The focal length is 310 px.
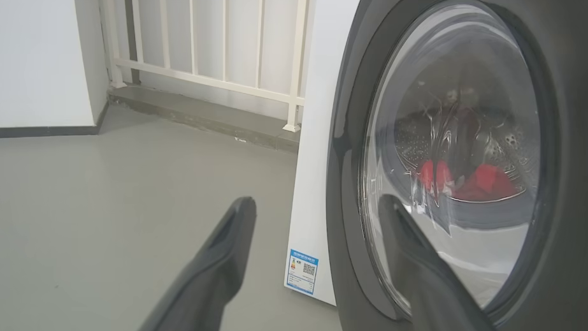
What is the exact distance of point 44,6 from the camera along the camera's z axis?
4.223ft

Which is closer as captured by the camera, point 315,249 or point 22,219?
point 315,249

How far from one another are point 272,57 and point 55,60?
93.3 cm

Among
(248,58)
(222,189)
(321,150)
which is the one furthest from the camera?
(248,58)

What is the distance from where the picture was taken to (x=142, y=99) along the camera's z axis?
1777 millimetres

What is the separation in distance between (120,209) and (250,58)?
88.6cm

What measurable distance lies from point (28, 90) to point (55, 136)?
0.719ft

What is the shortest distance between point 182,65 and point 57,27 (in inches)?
20.73

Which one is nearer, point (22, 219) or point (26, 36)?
point (22, 219)

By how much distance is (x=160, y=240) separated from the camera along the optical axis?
890 millimetres

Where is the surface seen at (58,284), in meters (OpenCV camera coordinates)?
(-0.537, 0.272, 0.718)

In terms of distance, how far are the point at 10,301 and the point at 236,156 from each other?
931 millimetres

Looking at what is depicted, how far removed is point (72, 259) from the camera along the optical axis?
0.792 metres

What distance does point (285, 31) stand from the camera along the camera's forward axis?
55.57 inches

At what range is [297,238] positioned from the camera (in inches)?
26.10

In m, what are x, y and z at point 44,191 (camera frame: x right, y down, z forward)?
(-0.835, 0.087, 1.071)

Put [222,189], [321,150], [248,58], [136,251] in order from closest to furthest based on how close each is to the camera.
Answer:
[321,150], [136,251], [222,189], [248,58]

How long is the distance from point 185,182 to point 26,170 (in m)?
0.583

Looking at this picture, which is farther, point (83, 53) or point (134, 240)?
point (83, 53)

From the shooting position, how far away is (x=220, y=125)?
1.639 meters

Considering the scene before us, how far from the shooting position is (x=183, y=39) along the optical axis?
160.6cm

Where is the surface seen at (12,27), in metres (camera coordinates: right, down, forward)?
(-1.134, -0.557, 1.290)

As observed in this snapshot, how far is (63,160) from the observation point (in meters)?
1.289
